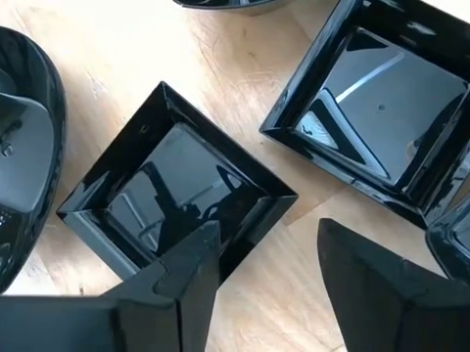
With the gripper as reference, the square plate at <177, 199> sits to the left.
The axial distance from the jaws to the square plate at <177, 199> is 1.6 cm.
